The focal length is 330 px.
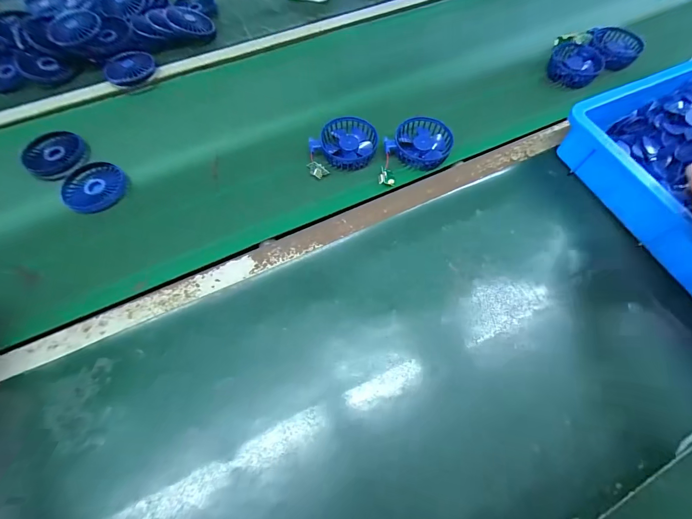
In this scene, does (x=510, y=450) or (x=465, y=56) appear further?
(x=465, y=56)

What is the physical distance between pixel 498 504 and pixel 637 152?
51.3 centimetres

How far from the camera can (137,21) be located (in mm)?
591

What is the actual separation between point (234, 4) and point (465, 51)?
49.4cm

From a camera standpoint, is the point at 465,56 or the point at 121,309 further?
the point at 465,56

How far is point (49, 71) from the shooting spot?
551 mm

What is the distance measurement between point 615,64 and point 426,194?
1.567 ft

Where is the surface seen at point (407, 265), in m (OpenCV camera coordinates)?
(0.083, 0.009, 0.437)

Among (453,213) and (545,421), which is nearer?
(545,421)

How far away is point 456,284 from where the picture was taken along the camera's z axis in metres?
0.425

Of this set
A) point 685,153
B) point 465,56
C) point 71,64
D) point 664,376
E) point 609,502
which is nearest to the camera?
point 609,502

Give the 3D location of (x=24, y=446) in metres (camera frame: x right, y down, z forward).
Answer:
(-0.332, 0.194, 0.337)

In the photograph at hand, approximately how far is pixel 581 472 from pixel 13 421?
59.9 cm

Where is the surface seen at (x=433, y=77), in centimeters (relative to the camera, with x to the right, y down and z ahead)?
(18.1, -37.5, 67.1)

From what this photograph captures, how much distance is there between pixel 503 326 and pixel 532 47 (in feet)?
2.193

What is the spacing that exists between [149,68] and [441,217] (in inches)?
22.66

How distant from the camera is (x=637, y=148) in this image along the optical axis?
487 millimetres

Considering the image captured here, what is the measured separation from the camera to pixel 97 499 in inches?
12.82

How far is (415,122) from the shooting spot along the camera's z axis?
1.739 ft

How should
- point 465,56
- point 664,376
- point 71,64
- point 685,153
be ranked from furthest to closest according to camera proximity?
1. point 465,56
2. point 71,64
3. point 685,153
4. point 664,376

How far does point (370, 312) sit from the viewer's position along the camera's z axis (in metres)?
0.411

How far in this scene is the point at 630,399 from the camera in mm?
384

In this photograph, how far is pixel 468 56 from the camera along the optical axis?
69.3 centimetres
